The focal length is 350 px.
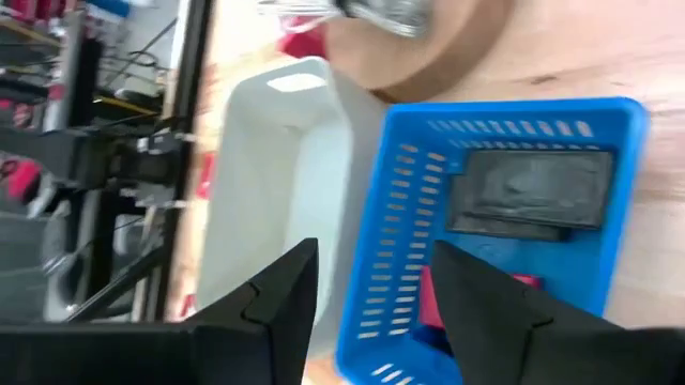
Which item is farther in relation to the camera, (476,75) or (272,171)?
(272,171)

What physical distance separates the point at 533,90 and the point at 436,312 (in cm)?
13.7

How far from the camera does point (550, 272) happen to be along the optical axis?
0.173m

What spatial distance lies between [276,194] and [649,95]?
10.61 inches

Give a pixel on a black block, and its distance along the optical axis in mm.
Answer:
(532, 187), 160 mm

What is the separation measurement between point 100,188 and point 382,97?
1.511ft

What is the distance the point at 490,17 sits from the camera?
201 mm

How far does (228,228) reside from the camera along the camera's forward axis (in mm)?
303

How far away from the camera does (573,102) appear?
0.423 ft

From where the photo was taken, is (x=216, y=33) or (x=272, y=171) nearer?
(x=272, y=171)

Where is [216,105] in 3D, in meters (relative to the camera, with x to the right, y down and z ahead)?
(-0.193, -0.136, 0.529)

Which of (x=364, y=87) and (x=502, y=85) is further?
(x=364, y=87)

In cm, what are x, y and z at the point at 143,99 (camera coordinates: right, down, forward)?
(-79.4, -37.6, 137.5)

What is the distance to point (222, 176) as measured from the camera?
0.973 ft

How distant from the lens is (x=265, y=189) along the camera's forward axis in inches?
12.67

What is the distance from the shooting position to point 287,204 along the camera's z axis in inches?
13.27

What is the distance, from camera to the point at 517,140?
0.556 feet

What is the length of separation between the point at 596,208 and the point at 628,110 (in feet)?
0.151

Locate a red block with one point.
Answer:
(432,297)
